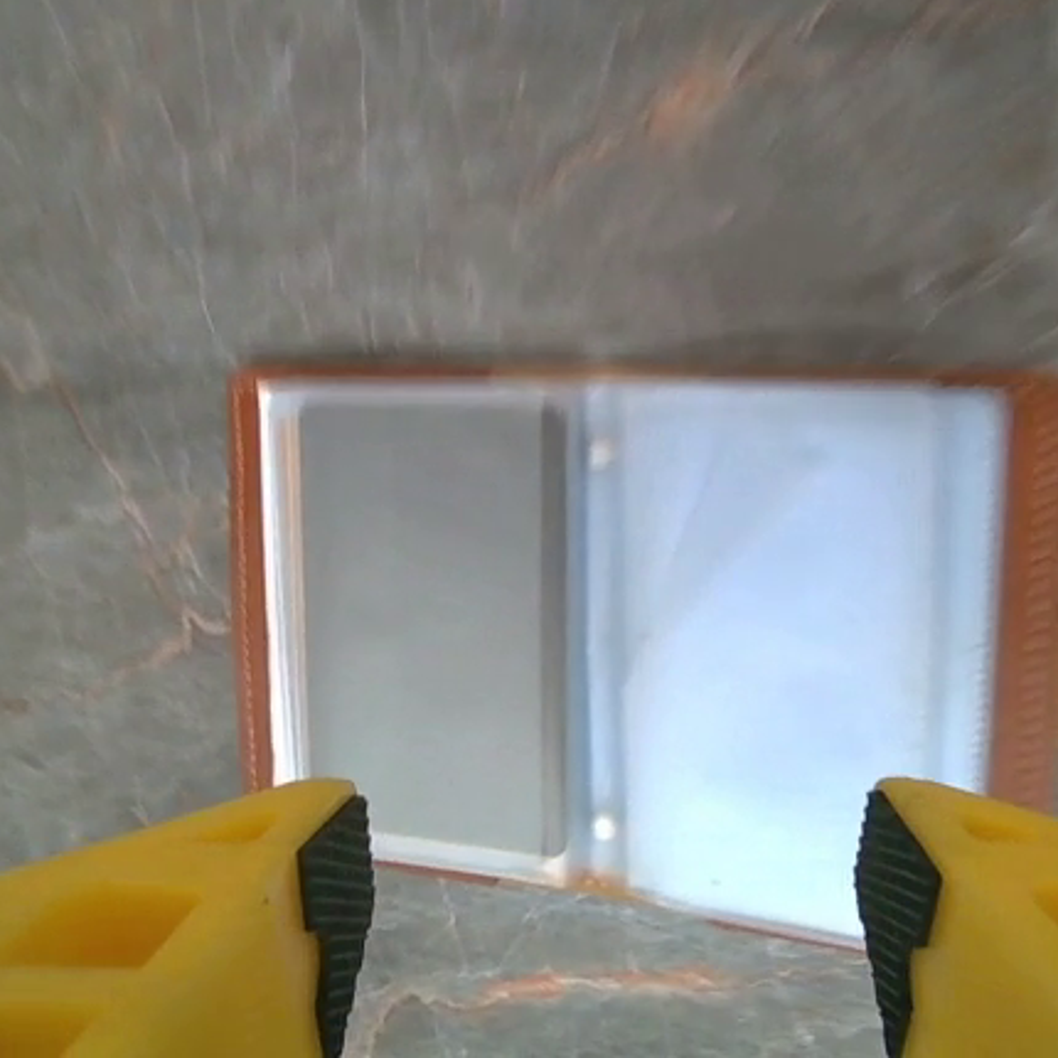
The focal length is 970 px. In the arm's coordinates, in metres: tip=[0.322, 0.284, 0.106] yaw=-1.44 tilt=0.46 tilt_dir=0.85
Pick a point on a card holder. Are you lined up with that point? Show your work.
Card holder: at (798, 643)
Where the gripper would land: (751, 612)
Error right in the picture ≈ 0.008 m
Error up in the picture ≈ -0.005 m
Picture right, in the arm's axes = (cos(yaw), sin(yaw)) = (cos(-1.44), sin(-1.44)) = (0.130, -0.991)
Picture up, in the arm's axes = (-sin(yaw), cos(yaw)) = (0.991, 0.130)
Move = error right × picture right + error up × picture up = 0.008 × (0.130, -0.991) + (-0.005) × (0.991, 0.130) = (-0.004, -0.009) m
New position = tip + move = (0.322, 0.284) + (-0.004, -0.009) = (0.318, 0.275) m
Length of the move = √((-0.004)² + (-0.009)²) = 0.010 m
Lined up (within 0.02 m)? 0.010 < 0.02, so yes
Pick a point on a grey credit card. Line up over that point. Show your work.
Grey credit card: at (424, 628)
Where the gripper would land: (751, 612)
Error right in the picture ≈ -0.063 m
Error up in the picture ≈ -0.008 m
Picture right, in the arm's axes = (cos(yaw), sin(yaw)) = (cos(-1.44), sin(-1.44)) = (0.130, -0.991)
Picture up, in the arm's axes = (-sin(yaw), cos(yaw)) = (0.991, 0.130)
Move = error right × picture right + error up × picture up = -0.063 × (0.130, -0.991) + (-0.008) × (0.991, 0.130) = (-0.016, 0.061) m
New position = tip + move = (0.322, 0.284) + (-0.016, 0.061) = (0.306, 0.345) m
Length of the move = √((-0.016)² + 0.061²) = 0.063 m
Lined up before the move (within 0.02 m)? 0.063 ≥ 0.02, so no
